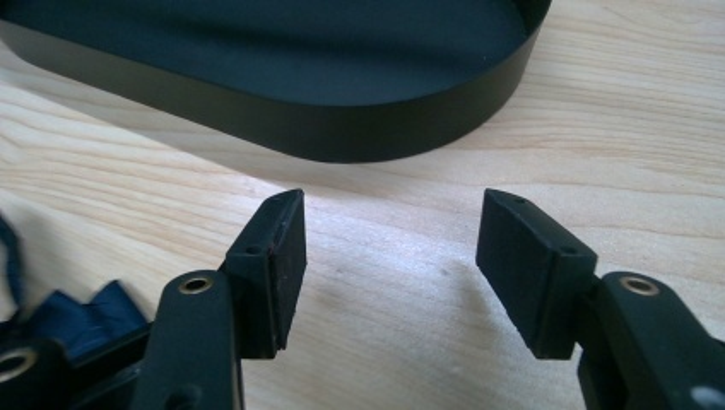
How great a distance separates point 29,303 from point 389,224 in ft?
0.40

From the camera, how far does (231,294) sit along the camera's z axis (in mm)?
68

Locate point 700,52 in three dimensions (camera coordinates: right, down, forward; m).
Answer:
(0.146, -0.066, 0.159)

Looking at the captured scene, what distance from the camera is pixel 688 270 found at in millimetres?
113

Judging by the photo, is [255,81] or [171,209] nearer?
[171,209]

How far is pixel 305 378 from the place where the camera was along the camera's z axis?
0.10 metres

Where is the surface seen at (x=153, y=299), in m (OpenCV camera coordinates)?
(-0.067, 0.031, 0.119)

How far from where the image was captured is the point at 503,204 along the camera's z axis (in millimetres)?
86

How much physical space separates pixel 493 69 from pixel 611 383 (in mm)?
93

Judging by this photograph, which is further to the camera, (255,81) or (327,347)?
(255,81)

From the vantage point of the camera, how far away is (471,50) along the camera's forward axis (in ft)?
0.54

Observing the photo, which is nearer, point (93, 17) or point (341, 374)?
point (341, 374)

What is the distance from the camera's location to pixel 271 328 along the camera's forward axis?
71 millimetres

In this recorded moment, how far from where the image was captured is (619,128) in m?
0.14

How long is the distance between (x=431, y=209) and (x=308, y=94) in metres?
0.07

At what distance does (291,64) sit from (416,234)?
0.10 meters

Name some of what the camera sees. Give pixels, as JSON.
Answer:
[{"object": "bow tie", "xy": [91, 311]}]

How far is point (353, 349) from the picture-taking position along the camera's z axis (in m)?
0.11
